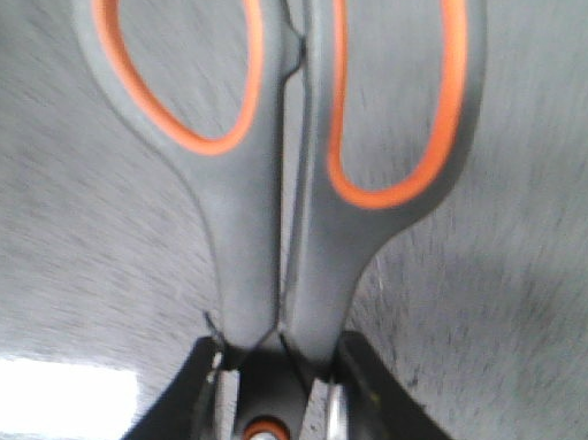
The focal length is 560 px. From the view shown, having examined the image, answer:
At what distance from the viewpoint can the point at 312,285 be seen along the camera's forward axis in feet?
0.324

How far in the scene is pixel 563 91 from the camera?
0.308 m

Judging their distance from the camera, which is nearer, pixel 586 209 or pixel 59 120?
pixel 59 120

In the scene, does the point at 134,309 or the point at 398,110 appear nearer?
the point at 134,309

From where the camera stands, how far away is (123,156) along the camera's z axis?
278 millimetres

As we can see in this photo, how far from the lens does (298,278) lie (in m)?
0.098

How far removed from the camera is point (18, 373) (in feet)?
0.850

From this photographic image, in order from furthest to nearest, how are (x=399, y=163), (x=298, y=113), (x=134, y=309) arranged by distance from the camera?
(x=399, y=163), (x=134, y=309), (x=298, y=113)

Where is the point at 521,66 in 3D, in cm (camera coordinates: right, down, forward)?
(12.1, -8.2, 30.7)

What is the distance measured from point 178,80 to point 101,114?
42 mm

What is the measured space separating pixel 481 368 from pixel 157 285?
0.165 metres

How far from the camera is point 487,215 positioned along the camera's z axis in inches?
11.57

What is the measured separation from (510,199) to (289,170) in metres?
0.138

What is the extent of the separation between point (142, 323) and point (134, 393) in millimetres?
33

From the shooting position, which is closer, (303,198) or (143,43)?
(303,198)

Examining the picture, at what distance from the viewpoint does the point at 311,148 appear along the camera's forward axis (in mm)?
92

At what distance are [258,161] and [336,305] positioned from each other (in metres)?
0.030

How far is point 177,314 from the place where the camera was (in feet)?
0.889

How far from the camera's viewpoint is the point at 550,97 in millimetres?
307

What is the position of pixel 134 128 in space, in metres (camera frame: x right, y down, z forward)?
(-0.026, -0.015, 0.091)

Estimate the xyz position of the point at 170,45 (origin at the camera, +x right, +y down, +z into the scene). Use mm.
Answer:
(-63, -90, 289)

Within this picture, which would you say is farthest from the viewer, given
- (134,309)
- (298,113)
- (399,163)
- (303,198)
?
(399,163)
